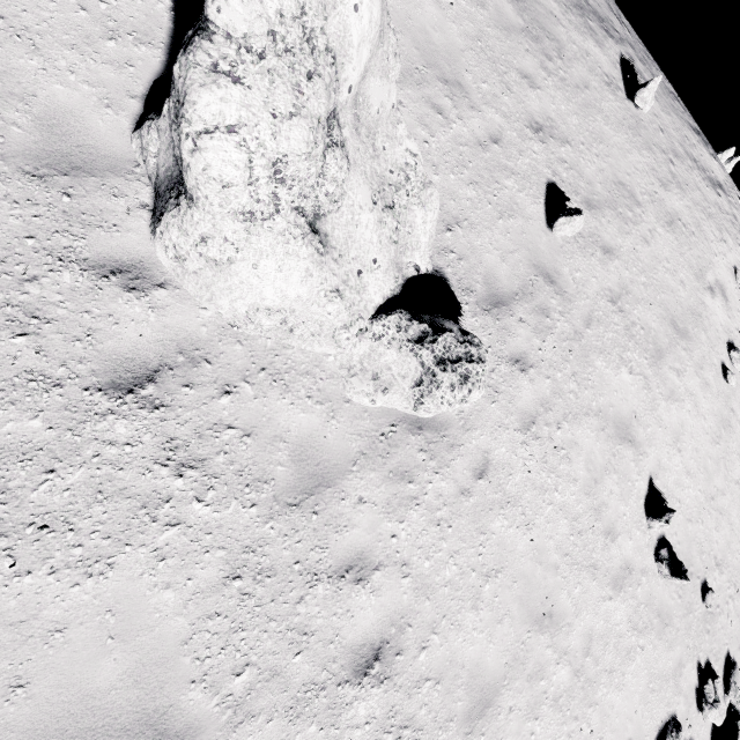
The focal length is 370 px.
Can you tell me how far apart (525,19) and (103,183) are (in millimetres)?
9565

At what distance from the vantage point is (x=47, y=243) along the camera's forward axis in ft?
11.3

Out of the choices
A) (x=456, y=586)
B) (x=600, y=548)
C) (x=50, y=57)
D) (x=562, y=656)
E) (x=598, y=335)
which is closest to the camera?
(x=50, y=57)

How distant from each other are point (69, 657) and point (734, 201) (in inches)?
917

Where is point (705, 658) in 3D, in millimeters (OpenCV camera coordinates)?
(8312, 7139, 9156)

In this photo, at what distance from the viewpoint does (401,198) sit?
195 inches

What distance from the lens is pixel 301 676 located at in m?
3.98

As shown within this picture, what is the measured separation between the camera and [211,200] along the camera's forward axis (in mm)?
3127

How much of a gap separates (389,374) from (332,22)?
3.42 metres

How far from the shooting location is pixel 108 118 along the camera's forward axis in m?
3.87

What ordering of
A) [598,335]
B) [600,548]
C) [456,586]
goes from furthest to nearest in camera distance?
[598,335], [600,548], [456,586]

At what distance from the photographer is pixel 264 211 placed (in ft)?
11.1

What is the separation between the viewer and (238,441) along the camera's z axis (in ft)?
13.1

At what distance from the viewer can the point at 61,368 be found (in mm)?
3346

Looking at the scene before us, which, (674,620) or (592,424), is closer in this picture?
(592,424)

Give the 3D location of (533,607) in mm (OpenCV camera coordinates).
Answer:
(2655, 3856, 6004)

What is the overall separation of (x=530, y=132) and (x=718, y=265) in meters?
9.80

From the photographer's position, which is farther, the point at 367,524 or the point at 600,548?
the point at 600,548

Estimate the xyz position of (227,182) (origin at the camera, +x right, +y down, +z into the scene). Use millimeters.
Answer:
(-1159, -1525, 3004)

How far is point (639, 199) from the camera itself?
968 cm

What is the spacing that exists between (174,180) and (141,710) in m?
4.79

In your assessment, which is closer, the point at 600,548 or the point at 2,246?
the point at 2,246

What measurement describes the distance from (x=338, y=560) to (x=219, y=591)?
133cm
